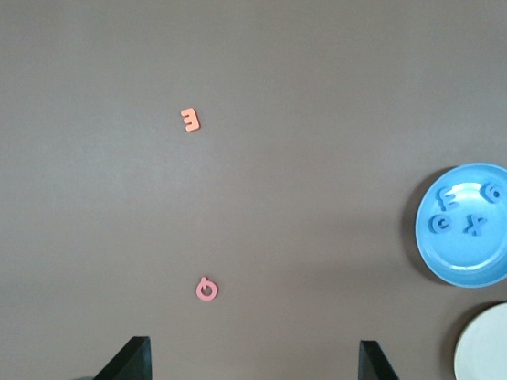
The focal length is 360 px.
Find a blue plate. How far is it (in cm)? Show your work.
Pixel: (477, 215)
Edge pixels: (475, 163), (475, 287)
Size in pixels = 287 − 163 = 124 px
Physical size ≈ 19.9 cm
Depth = focal length × physical size / size in pixels = 360 × 19.9 / 124 = 57.8 cm
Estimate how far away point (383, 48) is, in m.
0.55
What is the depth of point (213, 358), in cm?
58.5
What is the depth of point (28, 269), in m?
0.56
